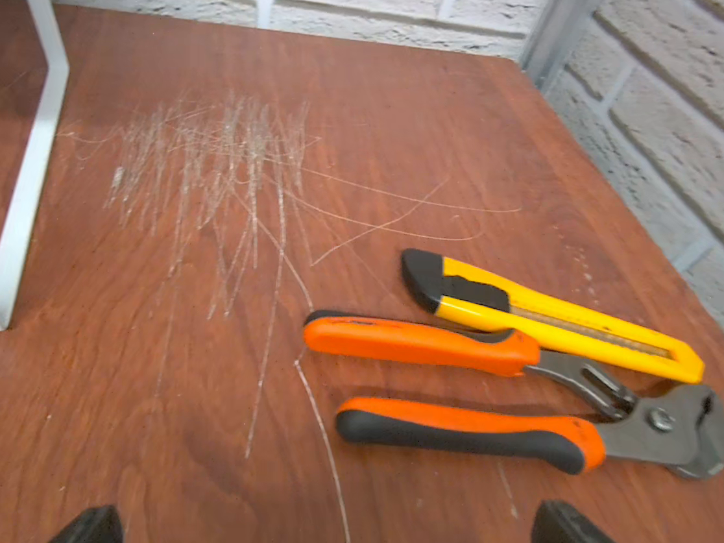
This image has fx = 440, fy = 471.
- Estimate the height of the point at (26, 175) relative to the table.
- 0.0 inches
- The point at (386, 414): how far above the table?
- 0.8 inches
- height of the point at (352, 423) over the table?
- 0.7 inches
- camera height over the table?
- 6.7 inches
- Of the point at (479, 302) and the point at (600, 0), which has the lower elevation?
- the point at (479, 302)
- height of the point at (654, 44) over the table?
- 2.8 inches
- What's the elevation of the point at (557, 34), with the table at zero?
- 1.3 inches
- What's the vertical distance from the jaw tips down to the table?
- 2.6 inches
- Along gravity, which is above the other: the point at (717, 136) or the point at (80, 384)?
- the point at (717, 136)
